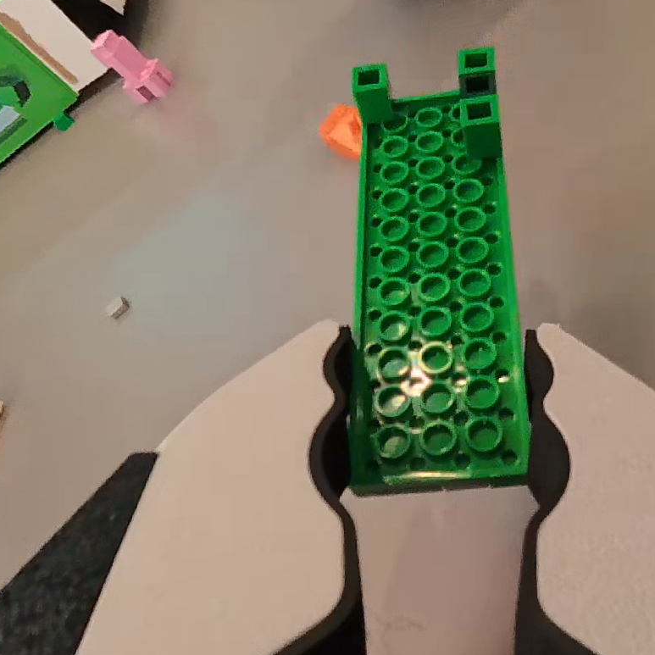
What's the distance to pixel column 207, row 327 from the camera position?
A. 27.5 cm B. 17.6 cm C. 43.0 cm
A
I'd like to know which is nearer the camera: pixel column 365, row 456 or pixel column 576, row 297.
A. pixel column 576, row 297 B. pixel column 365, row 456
B
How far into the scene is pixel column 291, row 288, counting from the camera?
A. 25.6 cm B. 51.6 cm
A
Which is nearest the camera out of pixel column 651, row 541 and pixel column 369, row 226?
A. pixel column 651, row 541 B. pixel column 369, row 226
A
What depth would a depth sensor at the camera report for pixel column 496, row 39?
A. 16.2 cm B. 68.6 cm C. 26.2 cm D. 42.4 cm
C
